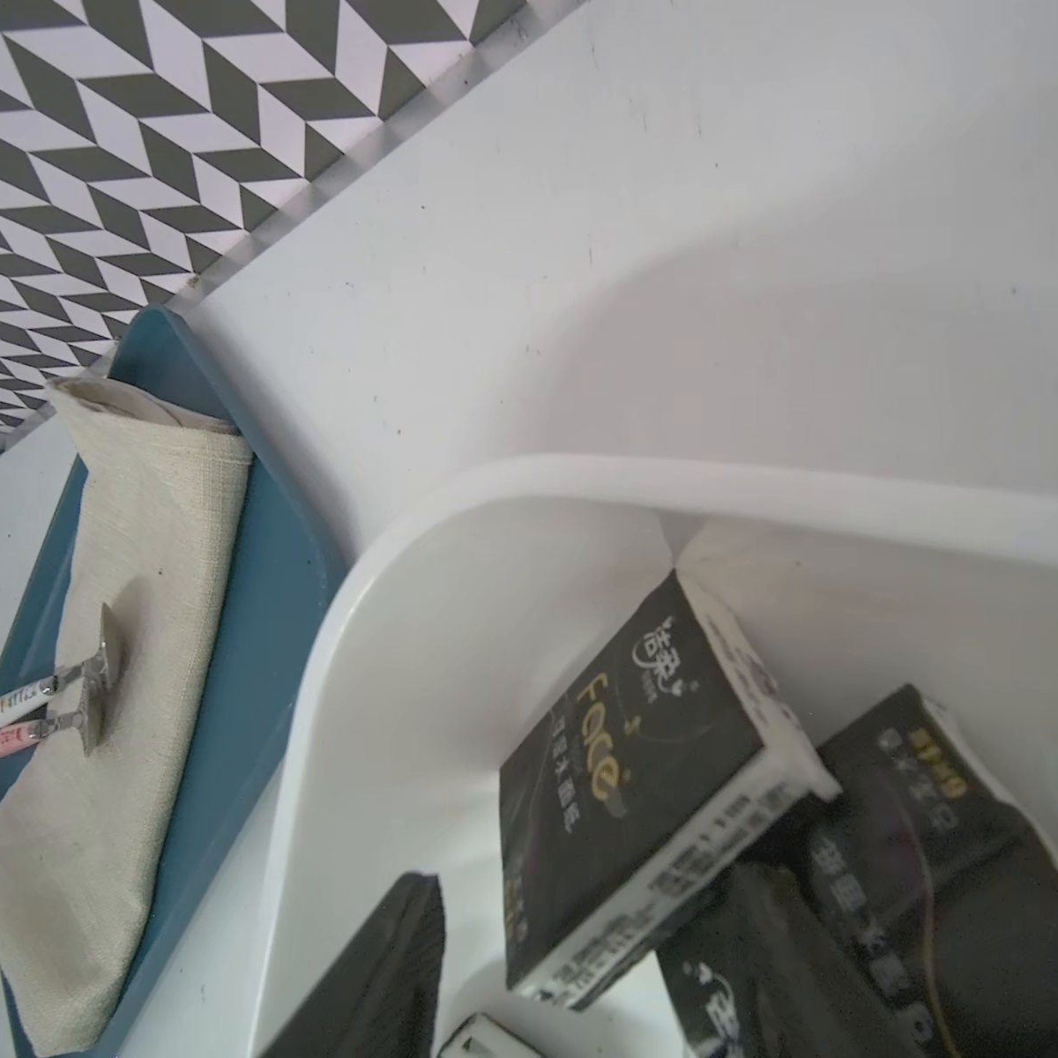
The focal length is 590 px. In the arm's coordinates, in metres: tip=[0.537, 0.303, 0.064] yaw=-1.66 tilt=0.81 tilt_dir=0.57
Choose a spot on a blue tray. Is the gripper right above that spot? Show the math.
Blue tray: at (289, 567)
Where the gripper would land: (663, 817)
Gap right in the image ≈ -0.138 m
Gap up in the image ≈ 0.060 m
Image right, in the arm's axes = (cos(yaw), sin(yaw)) = (cos(-1.66), sin(-1.66)) = (-0.089, -0.996)
Image up, in the arm's axes = (-sin(yaw), cos(yaw)) = (0.996, -0.089)
Move = gap right × image right + gap up × image up = -0.138 × (-0.089, -0.996) + 0.060 × (0.996, -0.089) = (0.072, 0.132) m
Target = tip + move = (0.537, 0.303) + (0.072, 0.132) = (0.609, 0.435) m
Distance to move = √(0.072² + 0.132²) = 0.150 m
Lined up (within 0.02 m)? 0.150 ≥ 0.02, so no
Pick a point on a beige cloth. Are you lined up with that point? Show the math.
Beige cloth: at (72, 843)
Where the gripper would land: (663, 817)
Gap right in the image ≈ -0.281 m
Gap up in the image ≈ -0.051 m
Image right, in the arm's axes = (cos(yaw), sin(yaw)) = (cos(-1.66), sin(-1.66)) = (-0.089, -0.996)
Image up, in the arm's axes = (-sin(yaw), cos(yaw)) = (0.996, -0.089)
Move = gap right × image right + gap up × image up = -0.281 × (-0.089, -0.996) + (-0.051) × (0.996, -0.089) = (-0.026, 0.284) m
Target = tip + move = (0.537, 0.303) + (-0.026, 0.284) = (0.511, 0.587) m
Distance to move = √((-0.026)² + 0.284²) = 0.285 m
Lined up (within 0.02 m)? 0.285 ≥ 0.02, so no
